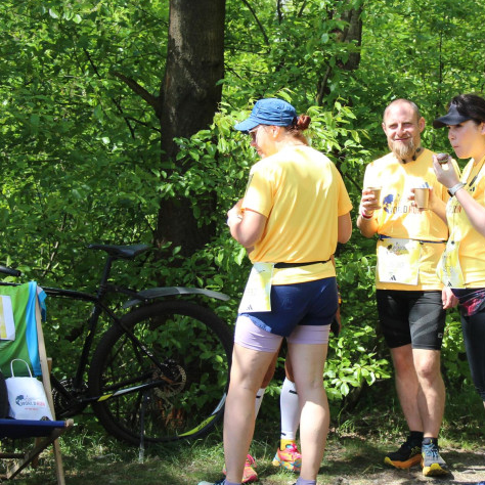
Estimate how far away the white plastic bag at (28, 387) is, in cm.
472.3
